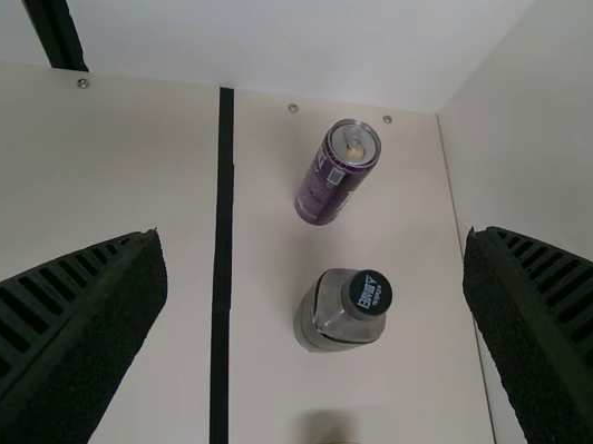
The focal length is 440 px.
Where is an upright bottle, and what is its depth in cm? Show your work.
Position in the image: (337, 319)
Opposite edges: (342, 268), (342, 349)
Apparent span = 349 - 268 = 81 px
Physical span: about 7.5 cm
Depth = focal length * physical span / apparent span = 440 * 7.5 / 81 = 40.7 cm
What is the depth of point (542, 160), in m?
0.47
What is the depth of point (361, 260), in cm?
54.5
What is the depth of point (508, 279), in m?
0.09
